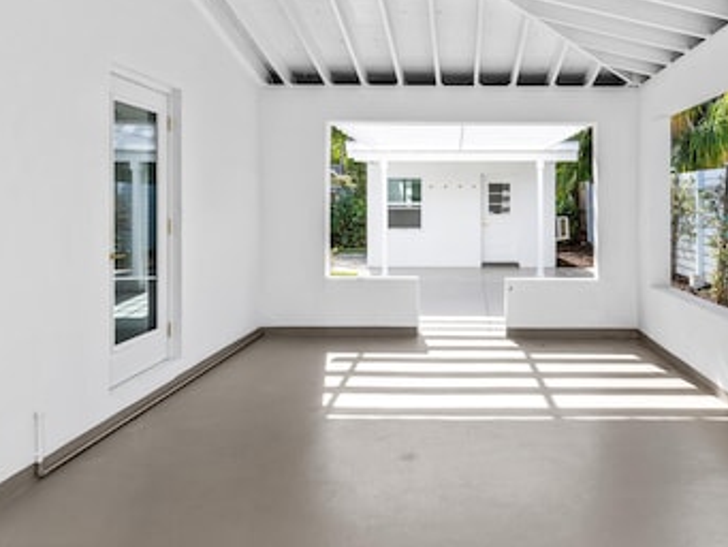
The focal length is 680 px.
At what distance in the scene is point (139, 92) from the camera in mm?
5344

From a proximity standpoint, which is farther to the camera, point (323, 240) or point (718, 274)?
point (323, 240)

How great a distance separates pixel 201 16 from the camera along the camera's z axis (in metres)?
6.16

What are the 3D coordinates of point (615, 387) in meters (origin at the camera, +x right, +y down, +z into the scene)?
(2.18, 0.98, 5.67)

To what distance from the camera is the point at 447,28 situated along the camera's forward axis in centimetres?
658

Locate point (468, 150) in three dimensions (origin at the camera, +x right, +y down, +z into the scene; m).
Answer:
(1.84, -2.14, 11.46)

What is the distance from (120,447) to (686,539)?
11.4 ft

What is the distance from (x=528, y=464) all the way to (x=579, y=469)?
306 mm

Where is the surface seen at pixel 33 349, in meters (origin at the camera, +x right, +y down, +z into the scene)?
(-1.79, 0.40, 4.09)

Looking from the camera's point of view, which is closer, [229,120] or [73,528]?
[73,528]

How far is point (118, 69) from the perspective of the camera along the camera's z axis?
492cm

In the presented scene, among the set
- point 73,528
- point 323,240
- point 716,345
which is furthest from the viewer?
point 323,240

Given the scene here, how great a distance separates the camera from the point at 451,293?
11.6 m

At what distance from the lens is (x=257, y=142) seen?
8051mm

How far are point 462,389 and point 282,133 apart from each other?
3.94 meters

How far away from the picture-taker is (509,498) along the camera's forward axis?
3.65m

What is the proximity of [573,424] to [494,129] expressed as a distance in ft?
16.7

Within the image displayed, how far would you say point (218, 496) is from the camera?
3.90 m

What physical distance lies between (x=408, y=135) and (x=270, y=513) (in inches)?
298

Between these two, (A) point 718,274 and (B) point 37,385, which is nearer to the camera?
(B) point 37,385

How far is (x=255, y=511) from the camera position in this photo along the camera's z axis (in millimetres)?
3685

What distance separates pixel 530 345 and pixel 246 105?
162 inches

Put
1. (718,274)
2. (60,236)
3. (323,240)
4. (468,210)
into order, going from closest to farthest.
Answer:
(60,236) < (718,274) < (323,240) < (468,210)
